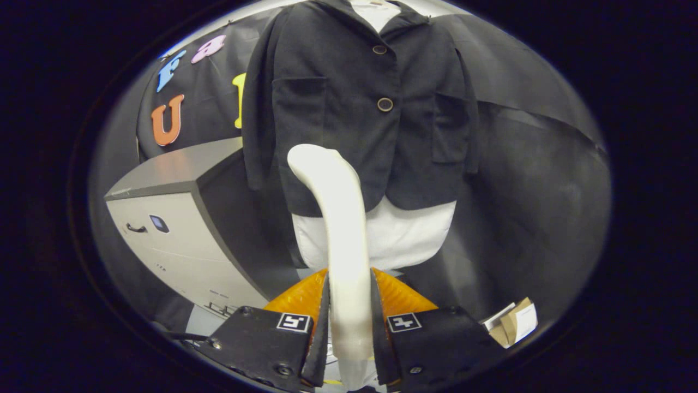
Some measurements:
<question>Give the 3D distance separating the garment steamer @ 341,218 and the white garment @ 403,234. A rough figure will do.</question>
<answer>about 21 centimeters</answer>
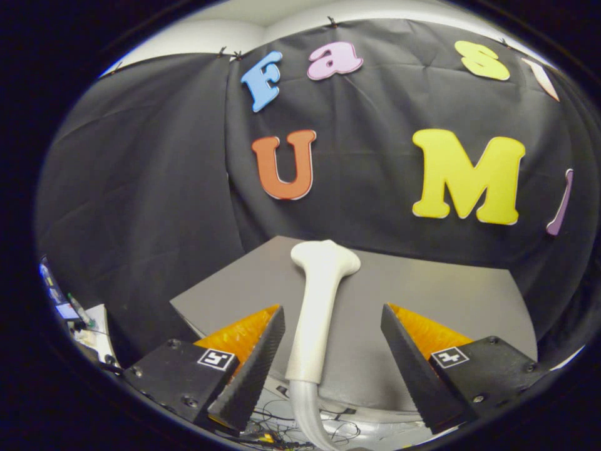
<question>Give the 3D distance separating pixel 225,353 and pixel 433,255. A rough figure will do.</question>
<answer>about 66 centimeters</answer>
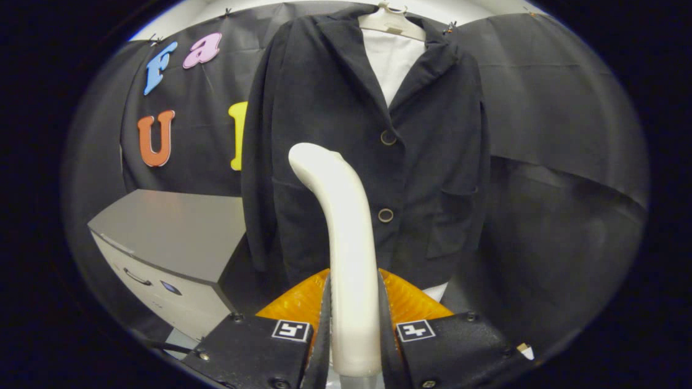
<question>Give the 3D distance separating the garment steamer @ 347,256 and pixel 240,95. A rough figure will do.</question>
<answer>about 79 centimeters</answer>
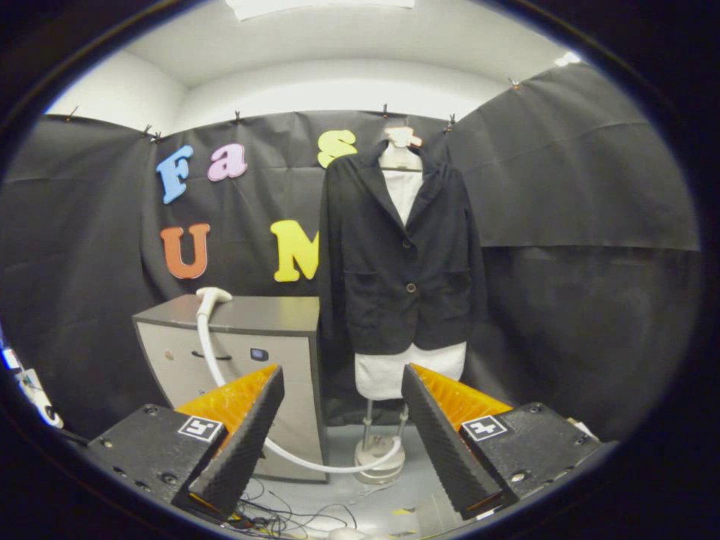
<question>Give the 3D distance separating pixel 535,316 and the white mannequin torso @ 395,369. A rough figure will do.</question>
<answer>about 53 centimeters</answer>
